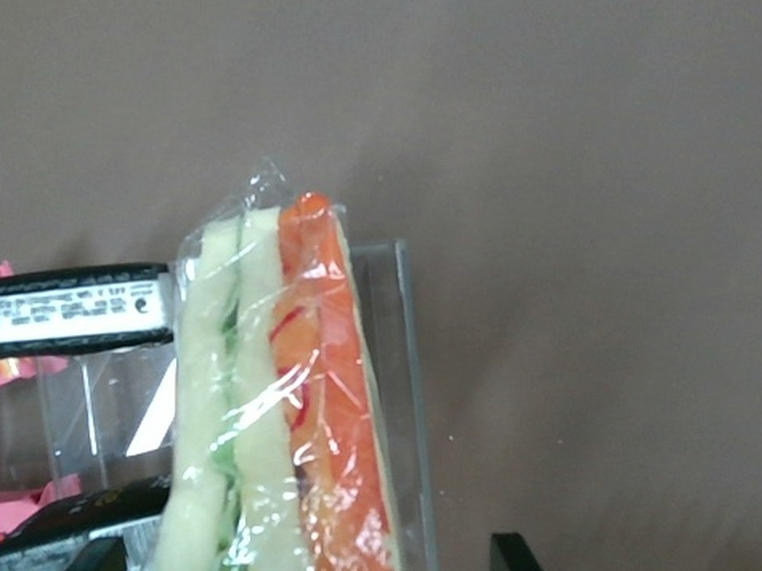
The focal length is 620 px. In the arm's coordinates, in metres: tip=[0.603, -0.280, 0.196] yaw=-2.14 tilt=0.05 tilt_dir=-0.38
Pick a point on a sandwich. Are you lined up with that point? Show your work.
Sandwich: pixel (299, 473)
Where the gripper would land: (314, 540)
Gap right in the image ≈ -0.002 m
Gap up in the image ≈ 0.021 m
Image right, in the arm's axes = (cos(yaw), sin(yaw)) = (cos(-2.14), sin(-2.14)) = (-0.539, -0.842)
Image up, in the arm's axes = (-sin(yaw), cos(yaw)) = (0.842, -0.539)
Move = gap right · image right + gap up · image up = -0.002 · (-0.539, -0.842) + 0.021 · (0.842, -0.539) = (0.019, -0.010) m
New position = tip + move = (0.603, -0.280) + (0.019, -0.010) = (0.622, -0.290) m
Distance to move = √(0.019² + (-0.010)²) = 0.021 m
Lined up (within 0.02 m)? 0.021 ≥ 0.02, so no
